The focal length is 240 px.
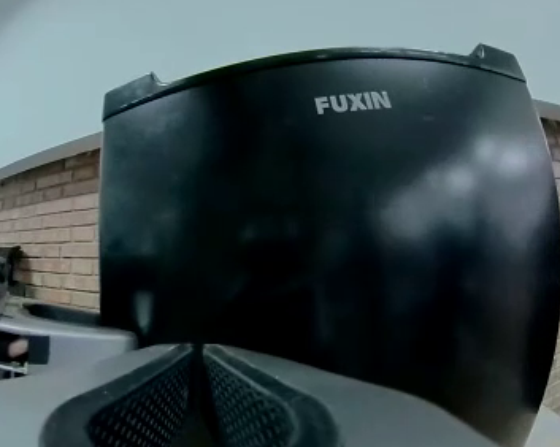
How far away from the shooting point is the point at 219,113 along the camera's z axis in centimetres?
16.1

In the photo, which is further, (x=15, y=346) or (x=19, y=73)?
(x=19, y=73)

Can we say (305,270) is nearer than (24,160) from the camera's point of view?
Yes

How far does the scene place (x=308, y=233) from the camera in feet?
0.522

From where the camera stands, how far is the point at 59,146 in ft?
1.783

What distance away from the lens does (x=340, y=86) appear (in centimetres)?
16.9

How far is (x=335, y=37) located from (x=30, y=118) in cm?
107.6

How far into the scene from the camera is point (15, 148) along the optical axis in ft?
1.767

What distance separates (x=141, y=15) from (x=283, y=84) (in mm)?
858

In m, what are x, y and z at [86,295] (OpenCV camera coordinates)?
(-0.645, 0.256, 0.620)

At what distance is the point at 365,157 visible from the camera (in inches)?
6.44

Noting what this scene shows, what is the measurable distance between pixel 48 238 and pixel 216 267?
96.7cm

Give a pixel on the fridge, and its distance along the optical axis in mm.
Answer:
[324,244], 160 mm

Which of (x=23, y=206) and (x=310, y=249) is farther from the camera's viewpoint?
(x=23, y=206)

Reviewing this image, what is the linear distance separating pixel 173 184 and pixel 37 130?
916mm

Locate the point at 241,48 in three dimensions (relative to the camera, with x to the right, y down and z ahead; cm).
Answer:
(-7.1, -46.2, 55.8)

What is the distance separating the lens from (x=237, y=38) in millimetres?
561

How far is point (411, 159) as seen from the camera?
0.165 meters
